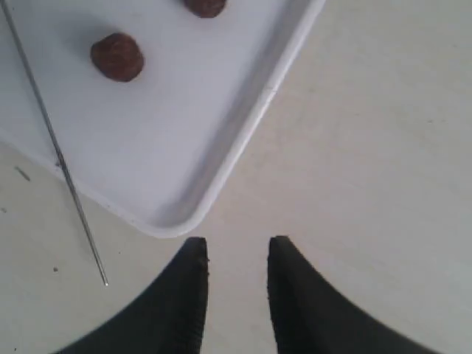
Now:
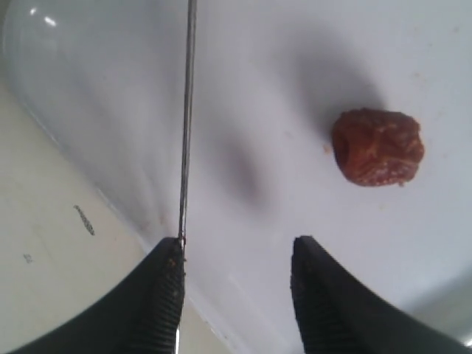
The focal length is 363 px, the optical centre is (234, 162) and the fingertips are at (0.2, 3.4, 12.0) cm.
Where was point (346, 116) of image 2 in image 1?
[94, 46]
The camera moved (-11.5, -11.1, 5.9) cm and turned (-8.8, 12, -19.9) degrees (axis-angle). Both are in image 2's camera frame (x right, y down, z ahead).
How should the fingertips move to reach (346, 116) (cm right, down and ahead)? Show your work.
In image 1: (94, 46)
Lens distortion: small
Corrected for the turn = (94, 46) rotated by (8.8, -12, 19.9) degrees = (54, -99)
Parallax in x = 54 - 346 = -292 px
Pixels from centre = 54 - 234 = -180 px
Depth = (focal length * move right - pixels from centre * move ahead) / parallax = (363 * (-11.5) - (-180) * 5.9) / (-292) = (-4174.5 - (-1062)) / (-292) = -3112.5 / (-292) = 10.7 cm
Right of the camera = (x - centre x) * depth / focal length = (346 - 234) * 10.7 / 363 = 3.3 cm
Down from the camera = (y - centre y) * depth / focal length = (116 - 162) * 10.7 / 363 = -1.4 cm
Offset = (right, down, depth) - fingertips = (3.3, -1.4, 10.7) - (0.2, 3.4, 12.0) = (3.1, -4.8, -1.3) cm
Between the fingers? no
